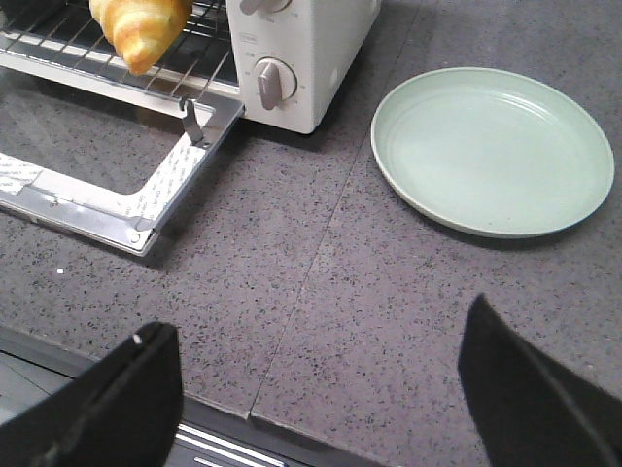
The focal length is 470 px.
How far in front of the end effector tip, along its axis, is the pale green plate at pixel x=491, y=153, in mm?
about 312 mm

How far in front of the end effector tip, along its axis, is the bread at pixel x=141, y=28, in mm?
about 301 mm

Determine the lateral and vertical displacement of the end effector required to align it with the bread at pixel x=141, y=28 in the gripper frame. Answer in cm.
12.9 cm to the left / 8.1 cm up

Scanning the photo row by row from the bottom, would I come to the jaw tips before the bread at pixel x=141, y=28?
yes

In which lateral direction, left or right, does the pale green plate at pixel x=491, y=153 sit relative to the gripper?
right

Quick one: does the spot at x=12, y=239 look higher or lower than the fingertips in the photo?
higher

